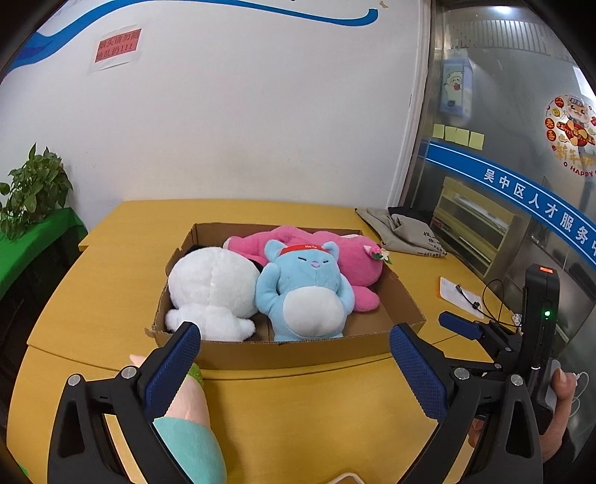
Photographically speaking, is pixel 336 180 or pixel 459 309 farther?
pixel 336 180

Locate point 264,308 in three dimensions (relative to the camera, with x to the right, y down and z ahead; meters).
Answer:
(-0.045, 0.079, 0.352)

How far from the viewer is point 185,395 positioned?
7.80 inches

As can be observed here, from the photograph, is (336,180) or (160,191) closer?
(160,191)

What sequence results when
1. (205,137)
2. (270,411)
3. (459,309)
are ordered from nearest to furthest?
(270,411) < (459,309) < (205,137)

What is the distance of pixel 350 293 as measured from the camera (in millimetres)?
406

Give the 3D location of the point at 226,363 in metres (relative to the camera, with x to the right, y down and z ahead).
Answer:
(-0.097, 0.152, 0.296)

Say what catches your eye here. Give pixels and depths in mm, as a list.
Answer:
- cardboard box (283, 352): 297 mm
- blue cat plush (306, 290): 340 mm
- white plush (212, 287): 311 mm
- small pink pig plush (190, 421): 175 mm
- yellow bench (317, 417): 267 mm

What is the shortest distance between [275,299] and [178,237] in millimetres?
427

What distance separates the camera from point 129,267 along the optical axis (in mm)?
467

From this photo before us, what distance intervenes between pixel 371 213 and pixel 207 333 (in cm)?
85.0

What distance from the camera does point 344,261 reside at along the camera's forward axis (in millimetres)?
461

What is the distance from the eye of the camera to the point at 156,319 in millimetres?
274

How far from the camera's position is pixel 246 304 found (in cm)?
34.1

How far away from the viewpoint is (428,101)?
0.79 m

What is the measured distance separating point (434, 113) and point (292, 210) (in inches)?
35.00

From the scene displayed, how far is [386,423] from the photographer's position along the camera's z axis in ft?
0.85

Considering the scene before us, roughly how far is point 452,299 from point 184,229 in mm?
835
